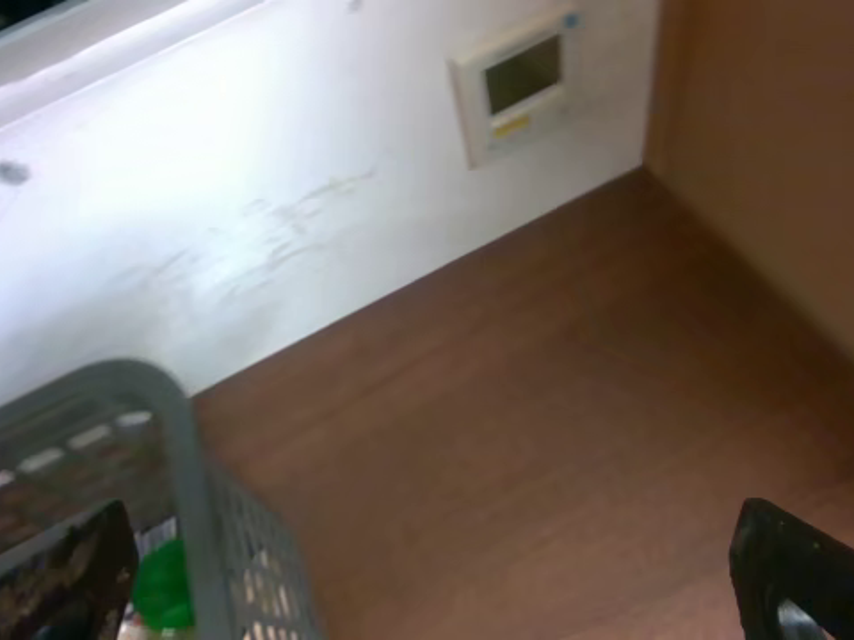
Q: How far in the gripper's pointing direction does the basket seen at [89, 443] lie beyond the fingertips, in meters? Round it.
A: 0.26 m.
Q: Tell the distance of the fingers tips to the green lid seen at [161, 596]. Give it in meters. Round it.
A: 0.44 m.
Q: So is the basket seen at [89, 443] left of the fingers, or right of them?
A: Left.
